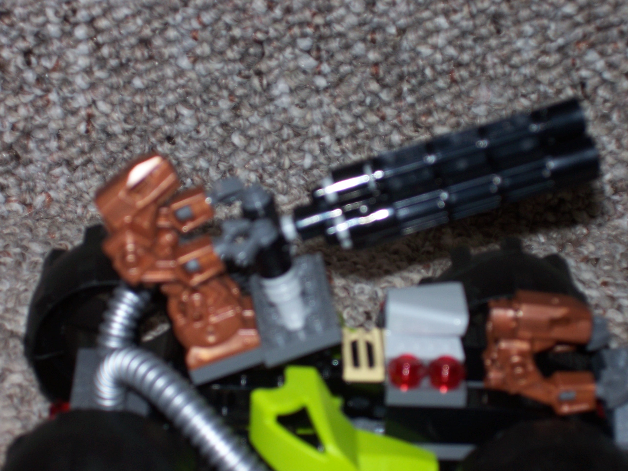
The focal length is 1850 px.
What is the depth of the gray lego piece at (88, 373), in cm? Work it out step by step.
Edges: (69, 403), (148, 403)
Physical span ≈ 1.6 cm
Apparent span = 148 - 69 = 79 px
Distance = focal length · physical span / apparent span = 1850 · 1.6 / 79 = 37.5 cm
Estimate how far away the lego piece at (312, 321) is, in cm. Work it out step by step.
Edges: (296, 257), (320, 349)
Physical span ≈ 1.9 cm
Apparent span = √((320 - 296)² + (349 - 257)²) = 95 px
Distance = focal length · physical span / apparent span = 1850 · 1.9 / 95 = 37.0 cm
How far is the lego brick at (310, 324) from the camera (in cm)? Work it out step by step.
Edges: (295, 258), (319, 349)
Physical span ≈ 1.9 cm
Apparent span = √((319 - 295)² + (349 - 258)²) = 94 px
Distance = focal length · physical span / apparent span = 1850 · 1.9 / 94 = 37.4 cm
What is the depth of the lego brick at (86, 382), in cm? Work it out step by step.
Edges: (69, 403), (148, 403)
Physical span ≈ 1.6 cm
Apparent span = 148 - 69 = 79 px
Distance = focal length · physical span / apparent span = 1850 · 1.6 / 79 = 37.5 cm
